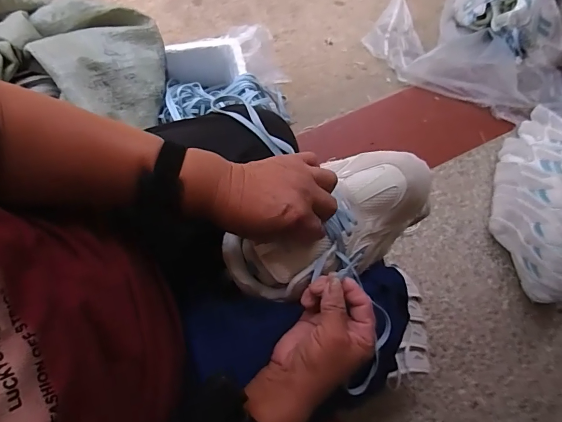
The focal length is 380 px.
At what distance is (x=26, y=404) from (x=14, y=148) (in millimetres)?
190

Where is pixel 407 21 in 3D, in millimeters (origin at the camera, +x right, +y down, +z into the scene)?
(330, -503, 1070)

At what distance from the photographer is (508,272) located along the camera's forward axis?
94.1 centimetres

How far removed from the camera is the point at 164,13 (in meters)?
1.07

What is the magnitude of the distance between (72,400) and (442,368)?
82.8 centimetres

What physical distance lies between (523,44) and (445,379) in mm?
838

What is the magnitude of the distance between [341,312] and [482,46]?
1.04m

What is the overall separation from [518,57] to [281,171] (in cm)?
97.6

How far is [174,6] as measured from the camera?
1088 mm

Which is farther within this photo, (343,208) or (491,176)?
(491,176)

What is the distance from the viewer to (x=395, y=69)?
1049 millimetres

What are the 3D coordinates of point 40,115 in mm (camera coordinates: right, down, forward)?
(-189, -74, 283)

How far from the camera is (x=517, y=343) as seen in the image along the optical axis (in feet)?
2.96

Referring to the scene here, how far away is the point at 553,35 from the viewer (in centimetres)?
99.3

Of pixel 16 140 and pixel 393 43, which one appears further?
pixel 393 43

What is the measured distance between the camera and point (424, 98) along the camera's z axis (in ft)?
3.31

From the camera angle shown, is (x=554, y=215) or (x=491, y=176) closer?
(x=554, y=215)

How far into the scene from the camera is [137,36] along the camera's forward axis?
2.555 ft

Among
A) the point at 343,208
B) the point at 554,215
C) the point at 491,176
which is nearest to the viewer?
the point at 343,208

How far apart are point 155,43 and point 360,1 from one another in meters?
0.65

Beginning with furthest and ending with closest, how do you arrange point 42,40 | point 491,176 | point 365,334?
point 491,176
point 42,40
point 365,334

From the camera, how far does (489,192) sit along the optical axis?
3.229 ft

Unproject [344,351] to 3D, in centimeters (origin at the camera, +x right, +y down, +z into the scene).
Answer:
(5.3, 11.9, 32.5)
